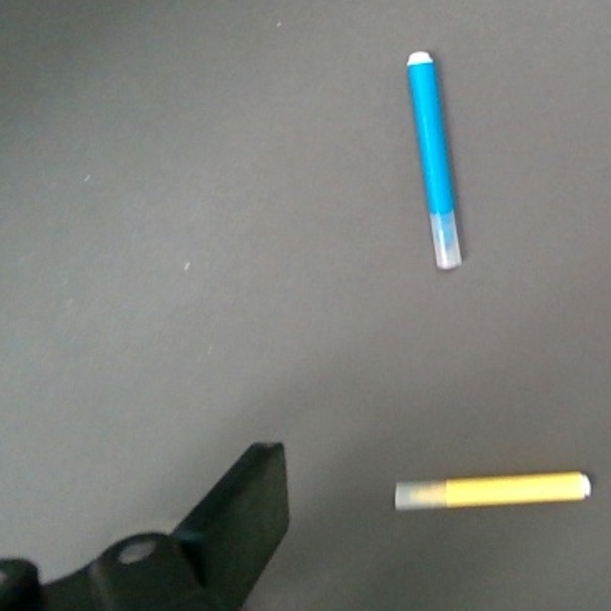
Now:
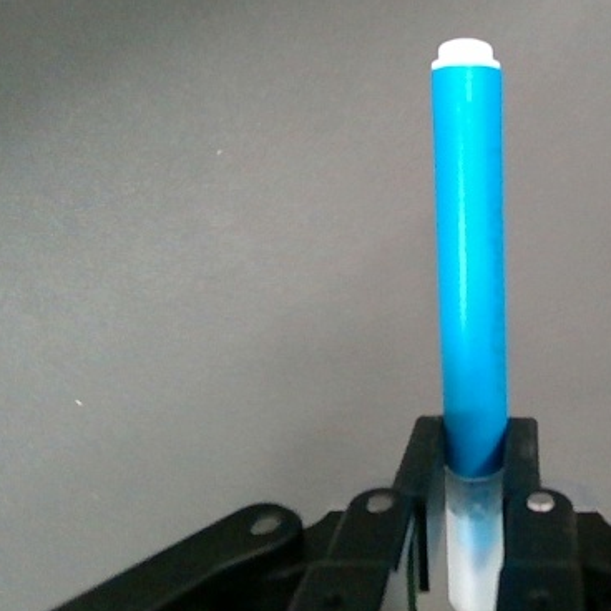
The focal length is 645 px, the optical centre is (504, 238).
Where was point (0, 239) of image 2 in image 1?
[106, 125]
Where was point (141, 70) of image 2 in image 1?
out of view
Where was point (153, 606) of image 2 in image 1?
on the gripper
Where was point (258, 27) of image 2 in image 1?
out of view
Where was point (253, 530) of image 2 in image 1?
on the gripper
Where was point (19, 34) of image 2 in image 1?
out of view
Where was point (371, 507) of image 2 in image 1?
on the gripper
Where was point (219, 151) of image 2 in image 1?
[276, 23]
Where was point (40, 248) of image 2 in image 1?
[139, 128]
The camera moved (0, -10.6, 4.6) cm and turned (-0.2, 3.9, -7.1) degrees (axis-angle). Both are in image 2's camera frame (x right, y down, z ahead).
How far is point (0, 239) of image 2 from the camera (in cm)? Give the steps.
Same point in image 1: (106, 125)
Lens distortion: too large to triangulate
Depth by eye: about 33.7 cm
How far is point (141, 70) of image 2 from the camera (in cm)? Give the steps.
Same point in image 1: out of view, so can't triangulate
Depth by eye: about 32.6 cm
